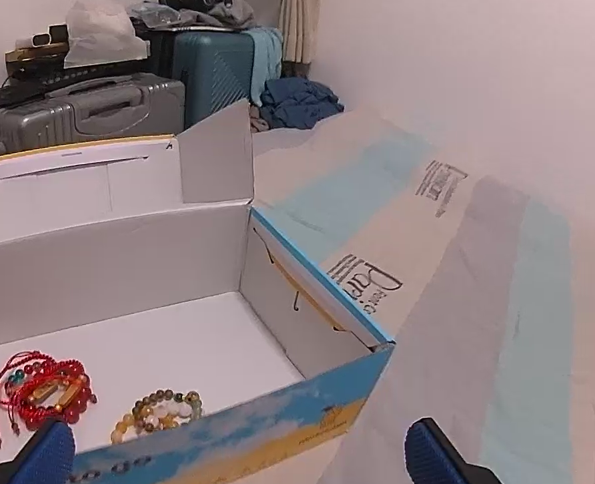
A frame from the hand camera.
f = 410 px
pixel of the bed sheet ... (533, 409)
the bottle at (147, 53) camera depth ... Can't see any bottle.
